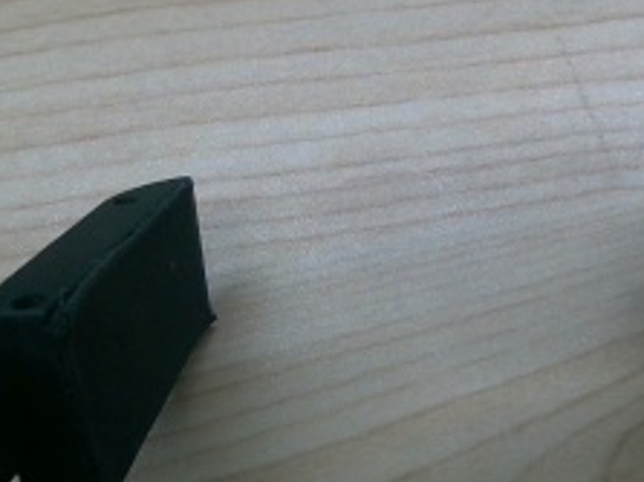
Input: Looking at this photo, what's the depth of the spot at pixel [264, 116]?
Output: 123 mm
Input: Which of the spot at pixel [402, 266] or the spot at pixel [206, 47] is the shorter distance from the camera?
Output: the spot at pixel [402, 266]
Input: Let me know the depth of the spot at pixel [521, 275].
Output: 104 mm
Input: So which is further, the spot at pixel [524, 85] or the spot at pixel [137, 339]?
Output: the spot at pixel [524, 85]
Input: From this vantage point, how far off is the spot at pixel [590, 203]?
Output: 108 mm
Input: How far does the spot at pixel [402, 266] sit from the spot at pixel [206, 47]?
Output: 61 mm
